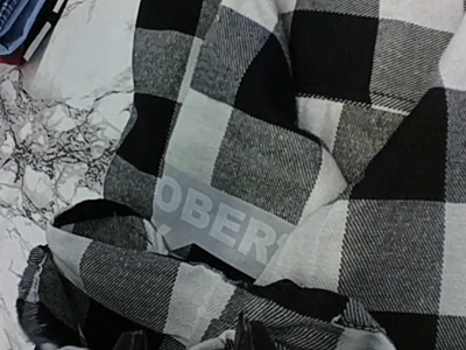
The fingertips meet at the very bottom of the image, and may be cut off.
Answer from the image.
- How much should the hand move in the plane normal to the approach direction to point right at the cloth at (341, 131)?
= Right: 68 millimetres; up: 24 millimetres.
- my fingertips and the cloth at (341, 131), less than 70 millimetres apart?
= No.
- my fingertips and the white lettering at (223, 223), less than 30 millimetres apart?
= No.
